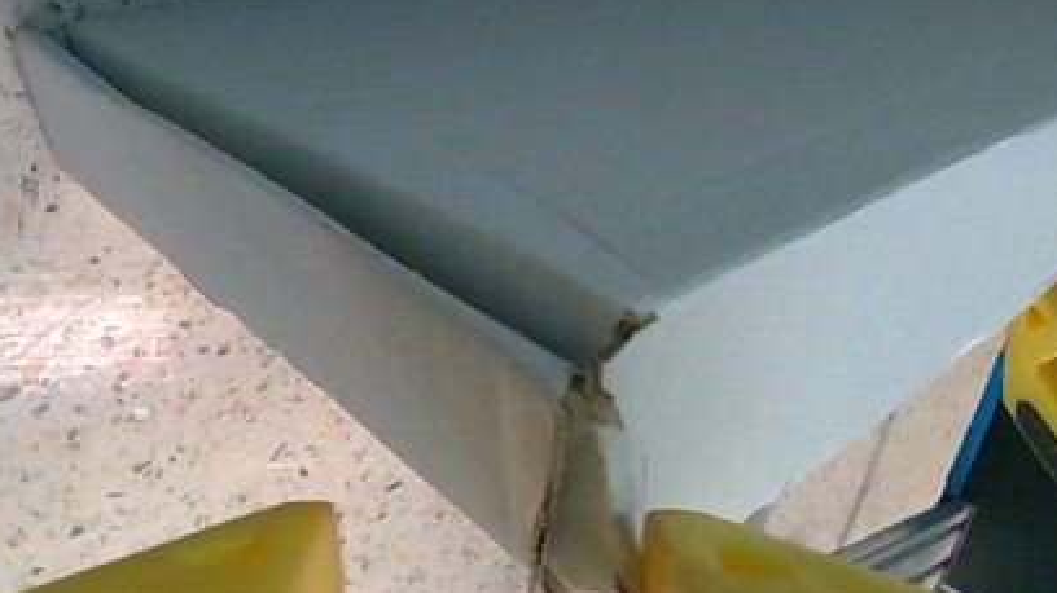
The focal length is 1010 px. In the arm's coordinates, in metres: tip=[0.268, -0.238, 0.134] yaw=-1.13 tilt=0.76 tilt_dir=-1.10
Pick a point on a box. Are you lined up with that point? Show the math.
Box: at (682, 89)
Going straight down, the gripper lands at: (4, 162)
Gap right in the picture ~ 0.065 m
Gap up in the picture ~ 0.021 m
Picture right, in the arm's axes = (cos(yaw), sin(yaw)) = (cos(-1.13), sin(-1.13)) = (0.427, -0.904)
Picture up, in the arm's axes = (-sin(yaw), cos(yaw)) = (0.904, 0.427)
Move = gap right * picture right + gap up * picture up = 0.065 * (0.427, -0.904) + 0.021 * (0.904, 0.427) = (0.047, -0.050) m
Goal = tip + move = (0.268, -0.238) + (0.047, -0.050) = (0.315, -0.288) m
Distance to move = sqrt(0.047**2 + (-0.050)**2) = 0.069 m
Lined up (within 0.02 m)? 0.069 >= 0.02, so no
